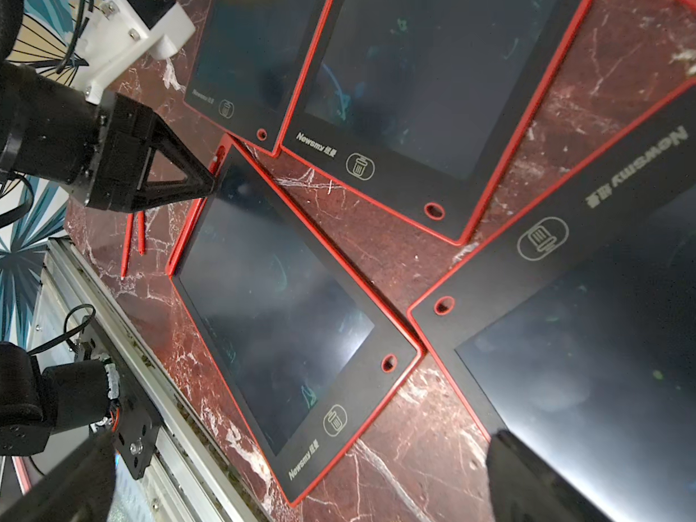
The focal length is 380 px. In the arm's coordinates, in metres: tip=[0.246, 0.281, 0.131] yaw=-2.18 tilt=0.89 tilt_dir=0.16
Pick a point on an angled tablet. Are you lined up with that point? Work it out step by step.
Angled tablet: at (313, 348)
Spot straight below the gripper: (458, 372)
Offset right in the image ≈ -0.092 m
Offset up in the image ≈ 0.002 m
Image right, in the arm's axes = (cos(yaw), sin(yaw)) = (cos(-2.18), sin(-2.18)) = (-0.572, -0.820)
Image up, in the arm's axes = (-sin(yaw), cos(yaw)) = (0.820, -0.572)
Move = offset right × image right + offset up × image up = -0.092 × (-0.572, -0.820) + 0.002 × (0.820, -0.572) = (0.054, 0.074) m
Target = tip + move = (0.246, 0.281) + (0.054, 0.074) = (0.300, 0.355) m
Length of the move = √(0.054² + 0.074²) = 0.092 m
Lined up (within 0.02 m)? 0.092 ≥ 0.02, so no
